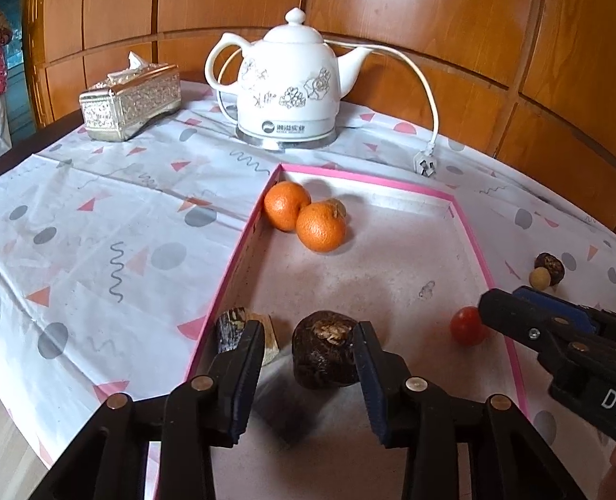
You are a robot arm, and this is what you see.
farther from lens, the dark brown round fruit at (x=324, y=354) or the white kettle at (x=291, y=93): the white kettle
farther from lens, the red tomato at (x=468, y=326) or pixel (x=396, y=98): pixel (x=396, y=98)
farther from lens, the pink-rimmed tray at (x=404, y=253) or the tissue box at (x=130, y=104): the tissue box
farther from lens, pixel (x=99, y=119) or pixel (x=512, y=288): pixel (x=99, y=119)
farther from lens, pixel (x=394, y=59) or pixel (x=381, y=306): pixel (x=394, y=59)
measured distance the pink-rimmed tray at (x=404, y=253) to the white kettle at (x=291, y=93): 23.3 cm
